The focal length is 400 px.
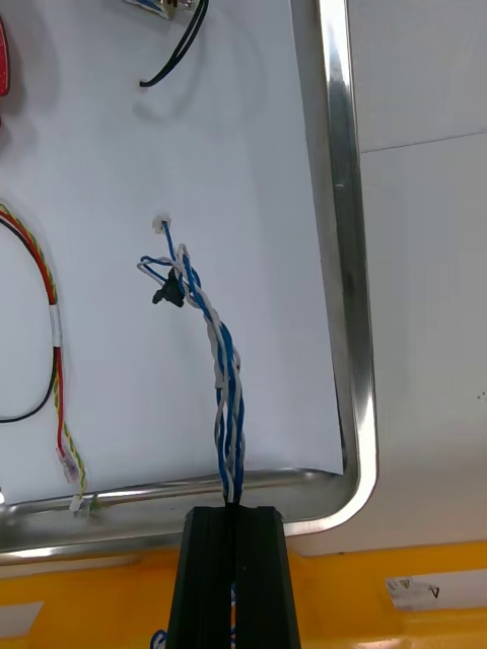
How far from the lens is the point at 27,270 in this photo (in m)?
0.210

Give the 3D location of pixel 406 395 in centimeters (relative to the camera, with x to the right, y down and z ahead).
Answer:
(9.8, 4.1, 22.7)

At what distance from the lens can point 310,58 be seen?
0.177 meters

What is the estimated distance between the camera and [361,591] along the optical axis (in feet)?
0.736

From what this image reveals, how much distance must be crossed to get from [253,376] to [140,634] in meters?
0.145

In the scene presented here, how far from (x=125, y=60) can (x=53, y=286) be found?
0.115 meters

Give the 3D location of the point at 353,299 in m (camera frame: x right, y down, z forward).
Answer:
(0.054, -0.011, 0.183)

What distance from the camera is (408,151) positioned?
0.630 feet

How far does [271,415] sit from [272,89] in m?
0.168

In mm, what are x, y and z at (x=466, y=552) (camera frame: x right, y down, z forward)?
(143, 142, 245)

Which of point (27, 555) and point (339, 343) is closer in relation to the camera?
point (339, 343)

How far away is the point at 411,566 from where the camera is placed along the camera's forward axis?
239mm

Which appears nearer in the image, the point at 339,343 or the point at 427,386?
the point at 339,343

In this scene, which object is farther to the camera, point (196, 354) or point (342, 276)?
point (196, 354)

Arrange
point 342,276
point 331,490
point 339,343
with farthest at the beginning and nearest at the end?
1. point 331,490
2. point 339,343
3. point 342,276

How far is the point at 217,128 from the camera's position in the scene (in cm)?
18.9

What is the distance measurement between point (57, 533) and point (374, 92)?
0.290 meters

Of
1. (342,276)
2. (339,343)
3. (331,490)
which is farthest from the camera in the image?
(331,490)

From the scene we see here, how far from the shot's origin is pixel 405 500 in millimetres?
247

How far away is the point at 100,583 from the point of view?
9.85 inches

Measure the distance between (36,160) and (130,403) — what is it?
136mm

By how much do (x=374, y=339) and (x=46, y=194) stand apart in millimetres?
187

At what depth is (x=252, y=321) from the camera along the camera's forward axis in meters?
0.216
